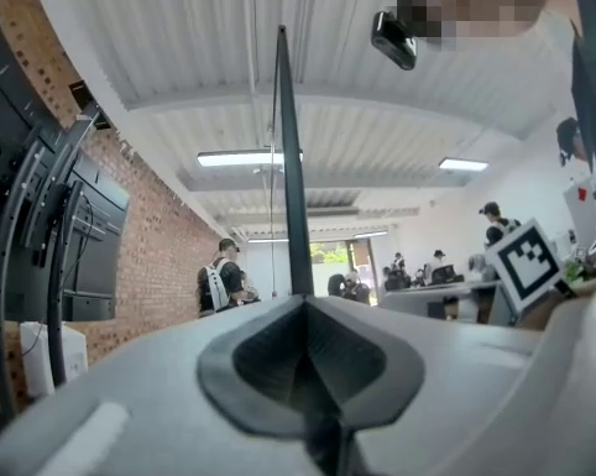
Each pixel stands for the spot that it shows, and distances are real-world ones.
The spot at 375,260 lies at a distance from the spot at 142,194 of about 4.51 metres.
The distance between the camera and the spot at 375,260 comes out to 4.32 metres.
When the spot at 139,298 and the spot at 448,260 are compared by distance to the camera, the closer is the spot at 139,298.
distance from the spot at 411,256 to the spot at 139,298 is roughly 5.30 metres
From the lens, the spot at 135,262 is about 1.45 metres away.
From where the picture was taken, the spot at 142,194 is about 1.51 metres away.
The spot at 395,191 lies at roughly 3.40 metres from the camera.
